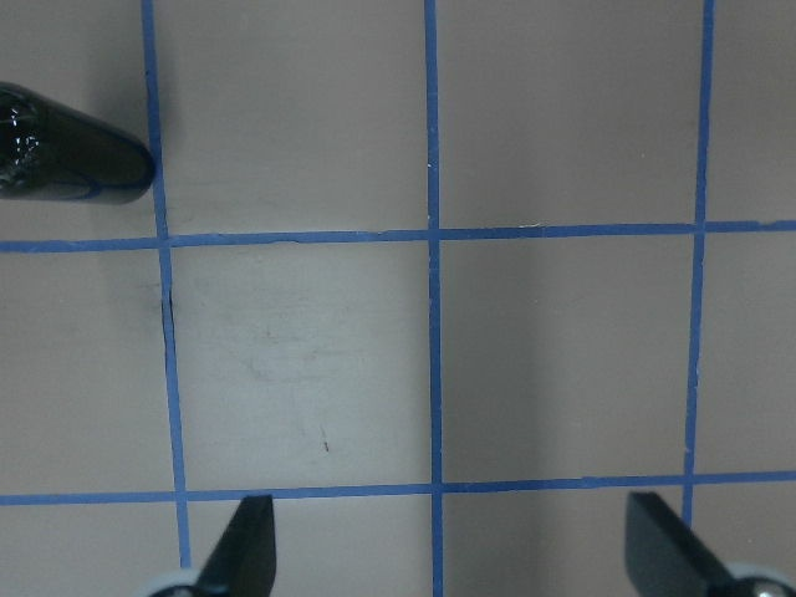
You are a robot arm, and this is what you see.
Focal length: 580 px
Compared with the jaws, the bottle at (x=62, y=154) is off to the left.
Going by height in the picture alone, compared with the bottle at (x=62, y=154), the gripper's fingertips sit lower.
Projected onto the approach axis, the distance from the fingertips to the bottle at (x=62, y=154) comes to 221mm.
